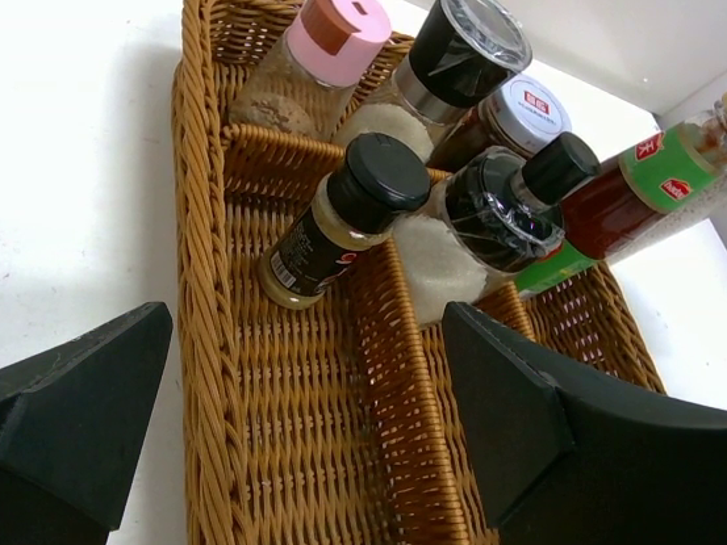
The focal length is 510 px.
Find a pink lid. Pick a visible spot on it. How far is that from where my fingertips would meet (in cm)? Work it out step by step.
Where the fingertips would meet: pixel (303, 313), depth ≈ 14.9 cm
Pink lid: pixel (339, 29), depth ≈ 24.9 cm
Forward = object depth − fingertip depth = 24.9 − 14.9 = 10.0 cm
Right of the fingertips ≈ 1.4 cm
Down from the fingertips ≈ -12.8 cm
Distance = √(forward² + right² + down²) = √(10.0² + 1.4² + (-12.8)²) = 16.3 cm
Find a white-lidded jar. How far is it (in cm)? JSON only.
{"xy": [521, 117], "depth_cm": 31.8}
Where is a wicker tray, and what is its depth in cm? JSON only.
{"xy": [325, 439], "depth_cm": 25.9}
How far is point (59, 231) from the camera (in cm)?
25.4
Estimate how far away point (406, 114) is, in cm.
30.4
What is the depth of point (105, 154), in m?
0.287
